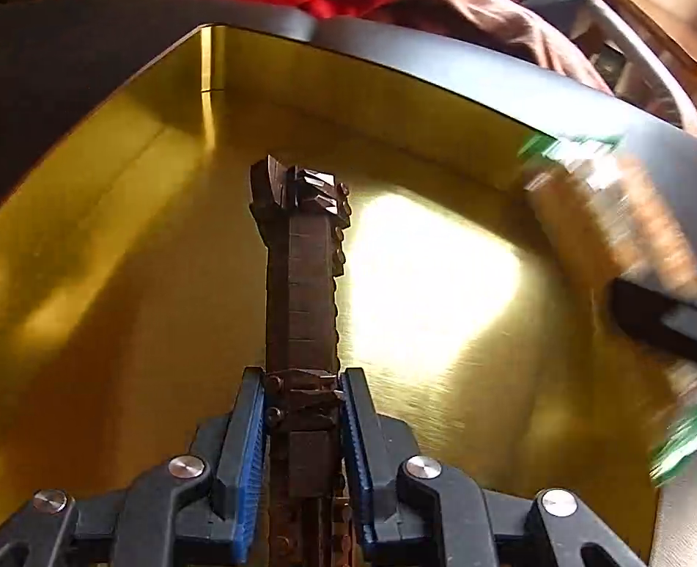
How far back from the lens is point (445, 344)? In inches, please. about 8.0 inches
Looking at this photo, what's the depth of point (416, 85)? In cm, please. about 22.6 centimeters
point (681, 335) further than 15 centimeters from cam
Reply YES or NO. NO
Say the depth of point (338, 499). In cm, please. about 9.6 centimeters
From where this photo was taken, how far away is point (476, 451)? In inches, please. about 7.0 inches
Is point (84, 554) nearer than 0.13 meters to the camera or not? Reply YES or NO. YES
